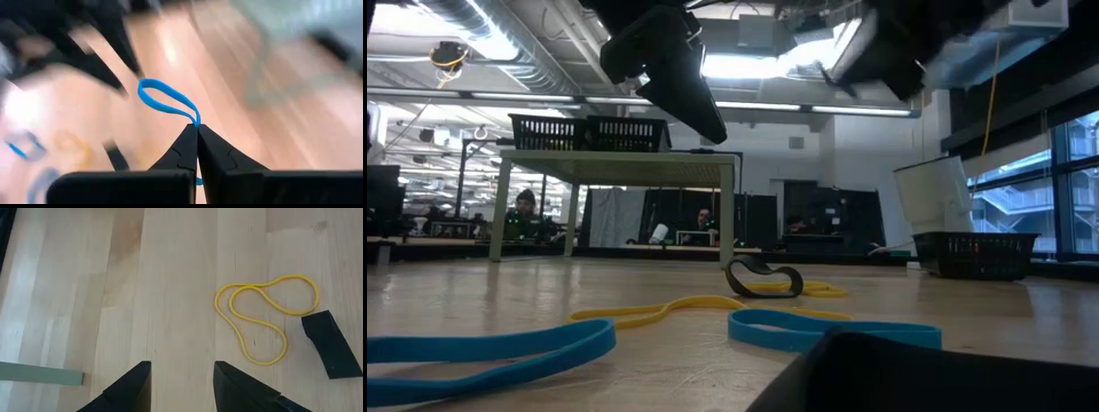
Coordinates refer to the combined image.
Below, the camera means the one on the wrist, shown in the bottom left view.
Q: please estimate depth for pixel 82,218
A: 37.8cm.
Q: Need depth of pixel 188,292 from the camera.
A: 26.9cm.
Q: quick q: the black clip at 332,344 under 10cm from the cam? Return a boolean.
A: False
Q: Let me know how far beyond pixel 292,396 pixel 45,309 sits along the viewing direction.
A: 14.8cm.
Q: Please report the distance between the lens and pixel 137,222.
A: 33.0cm.
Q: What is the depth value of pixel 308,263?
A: 23.2cm.
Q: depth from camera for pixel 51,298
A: 35.2cm.
